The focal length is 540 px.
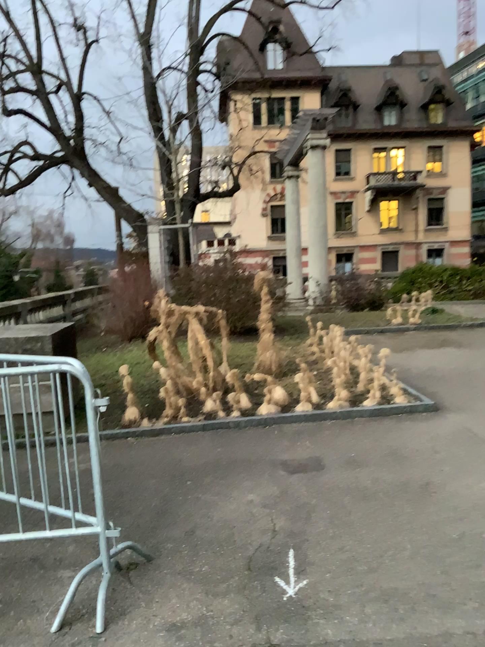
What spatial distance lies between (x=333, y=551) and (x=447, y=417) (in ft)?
8.65

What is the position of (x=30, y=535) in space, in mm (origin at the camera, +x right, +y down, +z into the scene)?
(-984, 1022, 2500)

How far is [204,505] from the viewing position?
3457 mm

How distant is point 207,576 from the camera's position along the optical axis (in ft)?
8.73

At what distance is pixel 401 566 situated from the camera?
260 centimetres

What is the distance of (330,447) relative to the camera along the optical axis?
4457mm

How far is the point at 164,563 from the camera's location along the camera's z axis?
279 cm

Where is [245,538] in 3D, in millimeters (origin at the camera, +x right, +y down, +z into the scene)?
(20, 1243, 3006)

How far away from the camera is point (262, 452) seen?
443 cm

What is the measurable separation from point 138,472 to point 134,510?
67 cm

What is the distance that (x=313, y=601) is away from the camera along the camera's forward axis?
7.87 ft

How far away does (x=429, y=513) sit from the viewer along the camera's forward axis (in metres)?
3.12

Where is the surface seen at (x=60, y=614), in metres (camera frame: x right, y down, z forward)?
(-0.81, 1.33, 2.41)

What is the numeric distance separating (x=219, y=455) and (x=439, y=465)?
5.57 ft

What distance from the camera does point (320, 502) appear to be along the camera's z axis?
339 cm
